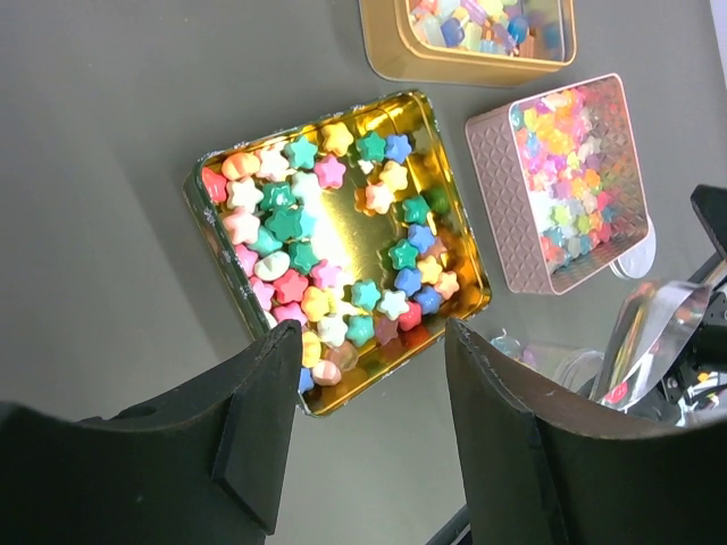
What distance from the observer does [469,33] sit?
0.379 metres

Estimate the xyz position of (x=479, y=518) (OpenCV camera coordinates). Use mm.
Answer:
(25, 56, 100)

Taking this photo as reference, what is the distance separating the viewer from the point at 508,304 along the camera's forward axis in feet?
1.400

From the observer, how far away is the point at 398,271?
1.161 ft

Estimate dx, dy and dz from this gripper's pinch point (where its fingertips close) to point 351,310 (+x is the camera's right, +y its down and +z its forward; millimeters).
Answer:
(-14, 8, 179)

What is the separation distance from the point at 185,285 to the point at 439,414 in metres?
0.236

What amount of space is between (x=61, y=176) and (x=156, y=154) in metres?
0.051

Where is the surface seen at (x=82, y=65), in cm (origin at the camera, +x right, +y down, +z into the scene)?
(-16.4, -11.9, 25.0)

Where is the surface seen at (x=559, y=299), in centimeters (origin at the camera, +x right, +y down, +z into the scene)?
(20.0, 2.7, 46.6)

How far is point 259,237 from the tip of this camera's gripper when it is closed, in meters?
0.157

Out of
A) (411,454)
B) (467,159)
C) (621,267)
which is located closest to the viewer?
(411,454)

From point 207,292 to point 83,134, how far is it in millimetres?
114

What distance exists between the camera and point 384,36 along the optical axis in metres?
0.321

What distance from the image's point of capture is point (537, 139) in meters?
0.423

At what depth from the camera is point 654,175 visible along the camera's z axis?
1.819 ft

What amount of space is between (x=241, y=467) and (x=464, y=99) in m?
0.382

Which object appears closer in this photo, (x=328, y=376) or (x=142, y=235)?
(x=142, y=235)

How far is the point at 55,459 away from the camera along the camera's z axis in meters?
0.041

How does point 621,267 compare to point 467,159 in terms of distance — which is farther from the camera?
point 621,267

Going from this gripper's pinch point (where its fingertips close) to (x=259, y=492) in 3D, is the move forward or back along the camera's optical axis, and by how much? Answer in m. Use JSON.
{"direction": "back", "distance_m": 0.051}

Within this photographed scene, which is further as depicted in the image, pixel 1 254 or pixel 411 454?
pixel 411 454

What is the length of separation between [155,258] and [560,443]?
26.7 cm

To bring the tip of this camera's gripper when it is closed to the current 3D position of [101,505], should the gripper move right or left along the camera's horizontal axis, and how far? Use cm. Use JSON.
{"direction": "left", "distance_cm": 3.0}

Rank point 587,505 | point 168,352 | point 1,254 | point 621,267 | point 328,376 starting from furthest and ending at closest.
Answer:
point 621,267 → point 328,376 → point 168,352 → point 1,254 → point 587,505

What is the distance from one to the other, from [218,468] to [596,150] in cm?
50.9

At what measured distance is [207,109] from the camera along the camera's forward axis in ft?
0.934

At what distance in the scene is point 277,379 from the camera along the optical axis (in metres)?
0.115
